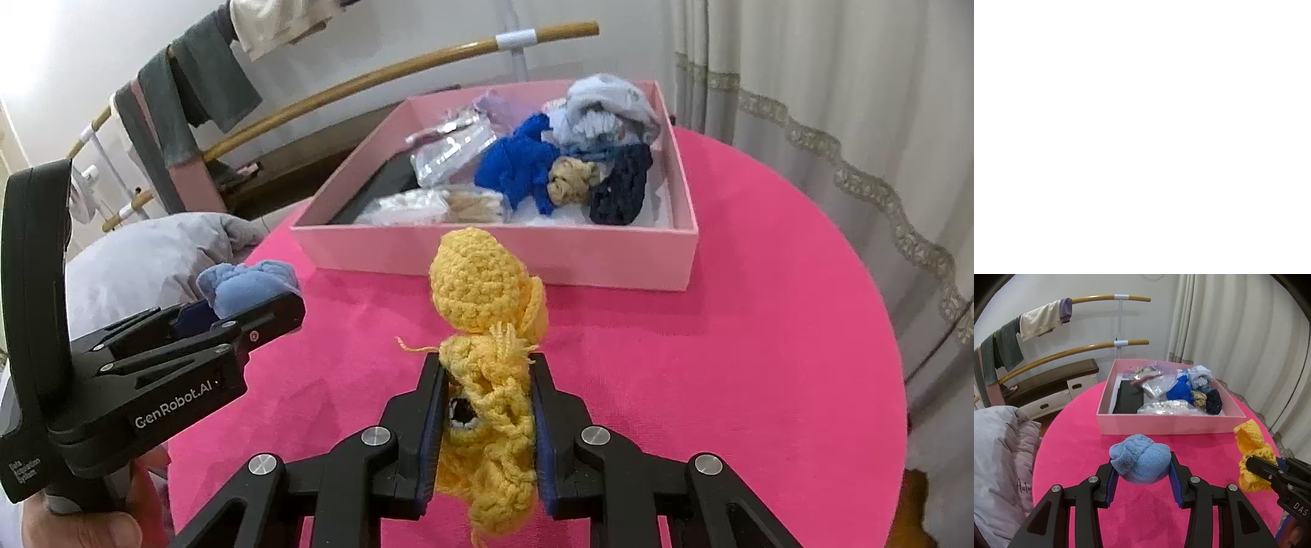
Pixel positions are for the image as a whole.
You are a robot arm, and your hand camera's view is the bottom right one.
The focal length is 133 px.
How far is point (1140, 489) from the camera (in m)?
0.173
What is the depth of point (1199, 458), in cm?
21.8
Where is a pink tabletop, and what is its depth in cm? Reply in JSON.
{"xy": [1075, 443], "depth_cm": 21.9}
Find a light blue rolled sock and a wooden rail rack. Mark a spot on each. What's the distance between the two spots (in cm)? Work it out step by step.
Light blue rolled sock: pixel (1141, 461), depth ≈ 9.3 cm
Wooden rail rack: pixel (1100, 345), depth ≈ 95.9 cm
Gap across the image ≈ 77.5 cm
Depth gap = 95.9 − 9.3 = 86.6 cm
Straight-line distance = √(gap across the image² + depth gap²) = √(77.5² + 86.6²) = 116.2 cm
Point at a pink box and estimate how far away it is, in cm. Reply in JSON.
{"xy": [1169, 425], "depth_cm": 21.6}
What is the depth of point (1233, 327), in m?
0.705
